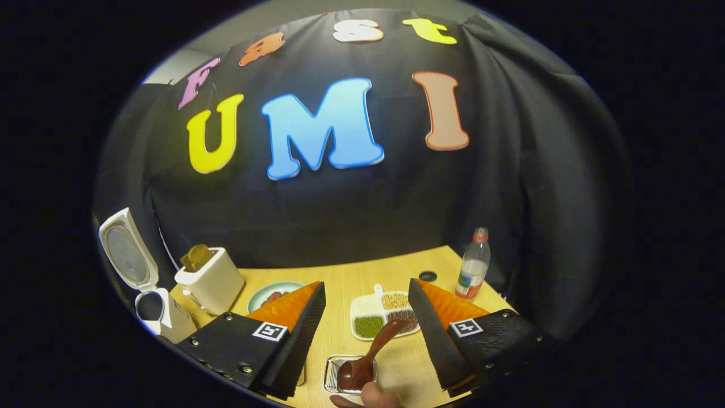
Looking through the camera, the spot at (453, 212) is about 0.517 m away.
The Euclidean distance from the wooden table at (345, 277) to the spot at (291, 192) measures 0.321 m.
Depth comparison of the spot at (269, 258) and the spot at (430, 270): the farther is the spot at (269, 258).
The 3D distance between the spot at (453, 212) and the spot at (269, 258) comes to 0.641 m.
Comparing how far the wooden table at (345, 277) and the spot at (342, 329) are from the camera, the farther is the wooden table at (345, 277).
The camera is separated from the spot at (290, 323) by 0.074 m.
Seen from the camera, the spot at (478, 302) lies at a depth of 0.303 m.
